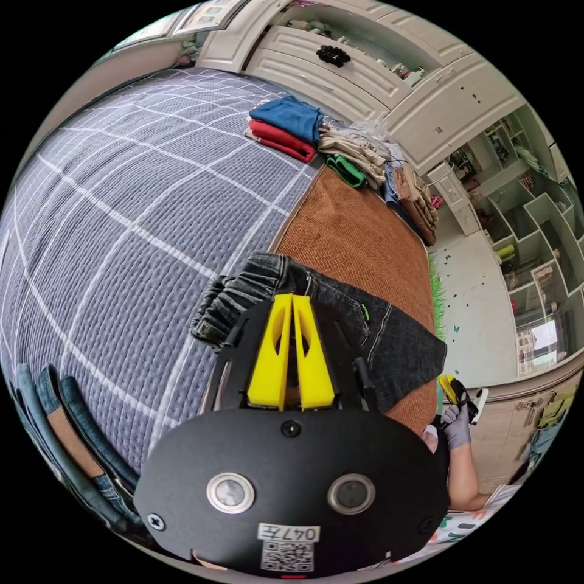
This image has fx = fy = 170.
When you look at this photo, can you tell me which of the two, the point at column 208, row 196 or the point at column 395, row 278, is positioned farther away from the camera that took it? The point at column 395, row 278
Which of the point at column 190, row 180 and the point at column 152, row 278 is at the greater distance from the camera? The point at column 190, row 180
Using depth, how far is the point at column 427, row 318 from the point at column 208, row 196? Roughly 101.6 cm
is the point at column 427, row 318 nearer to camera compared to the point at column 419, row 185 Yes
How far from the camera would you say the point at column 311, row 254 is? Roughly 45.2 cm
